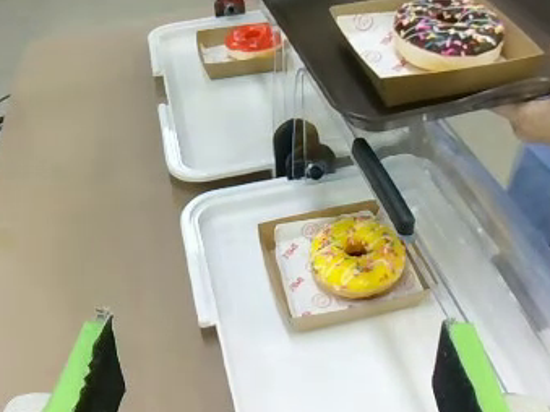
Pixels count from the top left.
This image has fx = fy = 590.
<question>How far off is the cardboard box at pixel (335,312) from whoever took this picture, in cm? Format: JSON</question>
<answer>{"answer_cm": 52.3}</answer>
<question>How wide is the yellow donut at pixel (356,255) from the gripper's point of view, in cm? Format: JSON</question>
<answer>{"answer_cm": 9.3}</answer>
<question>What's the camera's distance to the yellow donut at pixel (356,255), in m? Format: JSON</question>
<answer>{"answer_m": 0.564}</answer>
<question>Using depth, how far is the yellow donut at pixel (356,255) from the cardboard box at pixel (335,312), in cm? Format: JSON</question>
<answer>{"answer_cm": 6.7}</answer>
